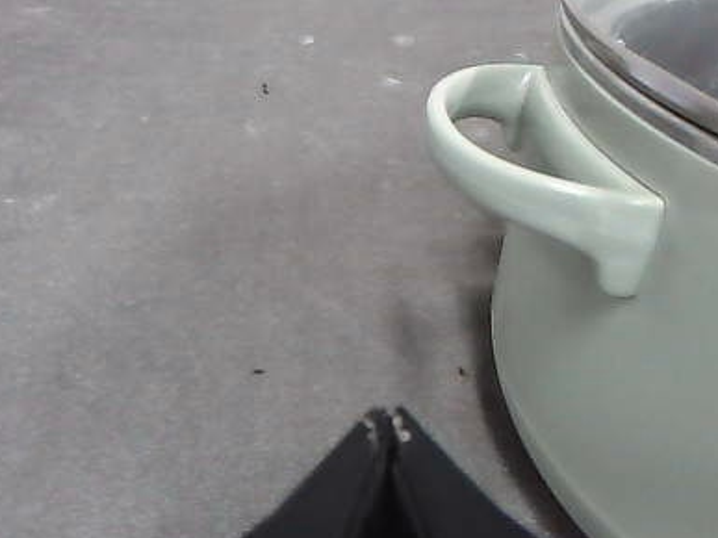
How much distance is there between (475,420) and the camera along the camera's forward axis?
0.282 metres

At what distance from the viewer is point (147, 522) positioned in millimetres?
248

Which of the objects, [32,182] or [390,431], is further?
[32,182]

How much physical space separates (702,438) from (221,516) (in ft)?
0.454

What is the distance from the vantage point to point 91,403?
285mm

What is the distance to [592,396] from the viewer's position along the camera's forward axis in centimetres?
21.1

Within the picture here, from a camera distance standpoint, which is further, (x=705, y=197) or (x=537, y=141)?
(x=537, y=141)

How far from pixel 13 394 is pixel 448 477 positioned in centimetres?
22.4

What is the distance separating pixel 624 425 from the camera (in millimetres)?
202

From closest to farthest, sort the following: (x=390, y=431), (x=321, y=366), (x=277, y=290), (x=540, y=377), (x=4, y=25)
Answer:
1. (x=390, y=431)
2. (x=540, y=377)
3. (x=321, y=366)
4. (x=277, y=290)
5. (x=4, y=25)

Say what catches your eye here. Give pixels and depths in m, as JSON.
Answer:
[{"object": "table", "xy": [60, 230], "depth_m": 0.369}]

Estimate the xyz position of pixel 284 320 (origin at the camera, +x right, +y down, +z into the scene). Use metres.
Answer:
(-0.028, 0.020, 0.323)

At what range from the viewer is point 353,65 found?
52.3cm

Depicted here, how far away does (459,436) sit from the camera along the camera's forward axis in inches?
10.87

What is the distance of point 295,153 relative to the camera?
430 millimetres

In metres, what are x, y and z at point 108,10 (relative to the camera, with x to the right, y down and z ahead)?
(-0.174, -0.180, 0.594)

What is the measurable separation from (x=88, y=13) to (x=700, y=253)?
51.9 cm

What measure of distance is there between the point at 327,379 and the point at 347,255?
0.251ft
